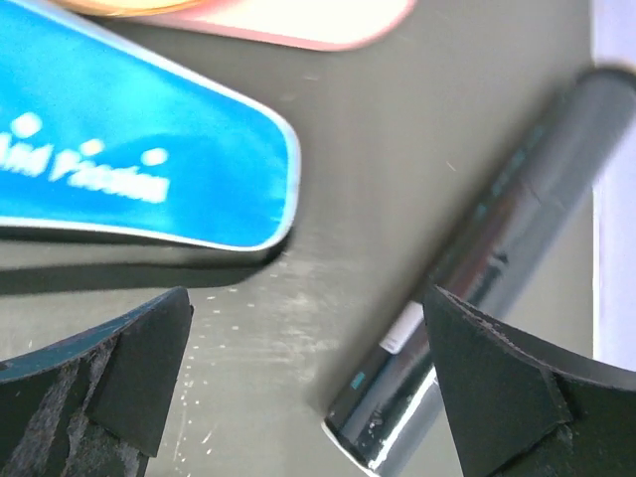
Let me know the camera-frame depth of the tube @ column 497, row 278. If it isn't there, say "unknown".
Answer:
31.2 centimetres
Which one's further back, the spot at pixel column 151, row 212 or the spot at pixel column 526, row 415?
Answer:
the spot at pixel column 151, row 212
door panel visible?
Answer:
nope
